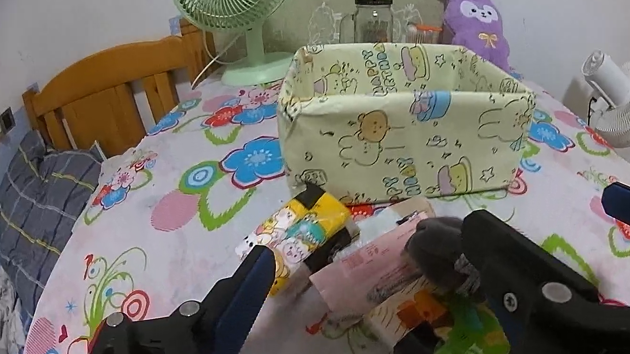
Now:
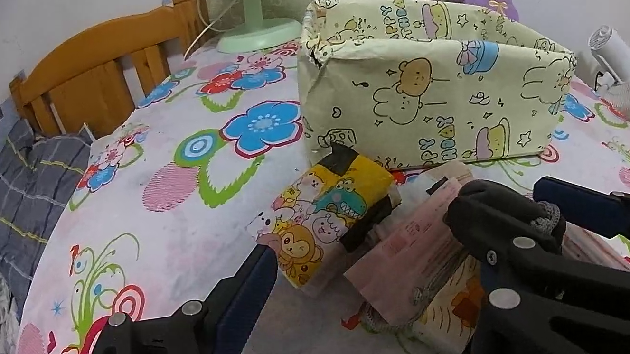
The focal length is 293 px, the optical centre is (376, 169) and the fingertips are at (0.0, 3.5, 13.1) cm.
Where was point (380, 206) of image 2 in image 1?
[338, 236]
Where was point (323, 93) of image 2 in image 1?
[296, 141]
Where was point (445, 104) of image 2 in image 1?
[403, 147]
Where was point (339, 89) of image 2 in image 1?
[308, 138]
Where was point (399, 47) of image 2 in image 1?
[356, 103]
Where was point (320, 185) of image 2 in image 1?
[293, 216]
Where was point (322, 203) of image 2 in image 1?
[292, 231]
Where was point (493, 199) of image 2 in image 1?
[427, 238]
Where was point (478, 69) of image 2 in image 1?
[432, 116]
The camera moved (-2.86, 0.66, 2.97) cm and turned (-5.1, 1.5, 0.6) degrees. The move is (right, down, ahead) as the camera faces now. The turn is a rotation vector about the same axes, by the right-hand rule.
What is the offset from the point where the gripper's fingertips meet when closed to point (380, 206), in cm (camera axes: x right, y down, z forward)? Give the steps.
Match in image 1: (338, 236)
Lens distortion: small
Corrected for the turn = (338, 236) rotated by (5.1, -1.5, -0.6) degrees = (331, 210)
Disparity in x = 331 - 380 = -49 px
Pixels from centre = 331 - 376 = -45 px
Depth = (focal length * move right - pixels from centre * move ahead) / disparity = (293 * (-2.86) - (-45) * 2.97) / (-49) = (-837.98 - (-133.65)) / (-49) = -704.33 / (-49) = 14.4 cm
Right of the camera = (x - centre x) * depth / focal length = (380 - 376) * 14.4 / 293 = 0.2 cm
Down from the camera = (y - centre y) * depth / focal length = (206 - 169) * 14.4 / 293 = 1.8 cm
Offset = (right, down, depth) - fingertips = (0.2, 1.8, 14.4) - (0.0, 3.5, 13.1) = (0.2, -1.7, 1.3) cm
Would closing now pinch that exact spot? no
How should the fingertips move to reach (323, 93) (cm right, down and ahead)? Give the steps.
Match in image 1: (296, 141)
Lens distortion: small
Corrected for the turn = (296, 141) rotated by (5.1, -1.5, -0.6) degrees = (286, 115)
Disparity in x = 286 - 323 = -37 px
Pixels from centre = 286 - 376 = -90 px
Depth = (focal length * move right - pixels from centre * move ahead) / disparity = (293 * (-2.86) - (-90) * 2.97) / (-37) = (-837.98 - (-267.3)) / (-37) = -570.68 / (-37) = 15.4 cm
Right of the camera ~ -2.9 cm
Down from the camera ~ -4.2 cm
Offset = (right, down, depth) - fingertips = (-2.9, -4.2, 15.4) - (0.0, 3.5, 13.1) = (-2.9, -7.7, 2.3) cm
Would closing now pinch that exact spot? no
